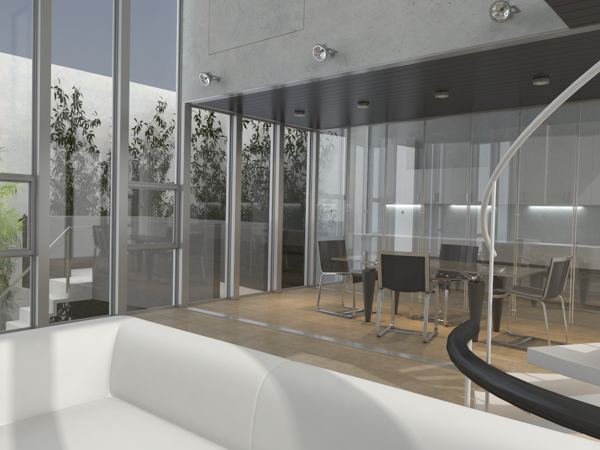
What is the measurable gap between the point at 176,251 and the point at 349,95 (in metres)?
3.00

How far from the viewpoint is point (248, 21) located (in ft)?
19.6

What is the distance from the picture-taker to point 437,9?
14.7 ft

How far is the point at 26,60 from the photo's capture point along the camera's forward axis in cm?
535

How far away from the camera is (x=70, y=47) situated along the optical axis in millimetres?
5696

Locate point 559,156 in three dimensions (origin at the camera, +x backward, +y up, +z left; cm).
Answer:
(-640, 85, -319)

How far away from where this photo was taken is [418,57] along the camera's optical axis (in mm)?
4589

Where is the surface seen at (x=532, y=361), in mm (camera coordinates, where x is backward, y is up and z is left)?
(-2015, -531, -903)

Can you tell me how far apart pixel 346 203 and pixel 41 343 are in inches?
251

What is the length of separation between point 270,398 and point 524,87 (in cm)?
491

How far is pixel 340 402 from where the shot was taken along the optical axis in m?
1.76

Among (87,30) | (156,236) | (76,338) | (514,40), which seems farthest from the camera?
(156,236)

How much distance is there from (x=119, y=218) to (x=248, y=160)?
7.74ft

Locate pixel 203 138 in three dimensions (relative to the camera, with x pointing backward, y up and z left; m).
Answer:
(-7.14, 1.19, 1.33)

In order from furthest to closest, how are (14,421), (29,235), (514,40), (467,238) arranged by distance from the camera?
(467,238)
(29,235)
(514,40)
(14,421)

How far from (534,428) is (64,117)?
220 inches

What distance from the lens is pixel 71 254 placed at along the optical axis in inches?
228

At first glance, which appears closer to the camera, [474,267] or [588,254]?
[474,267]

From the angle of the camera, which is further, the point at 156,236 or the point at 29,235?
the point at 156,236

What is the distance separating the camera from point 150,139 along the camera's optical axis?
650 centimetres

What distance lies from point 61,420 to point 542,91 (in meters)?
5.60

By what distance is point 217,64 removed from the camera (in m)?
6.32
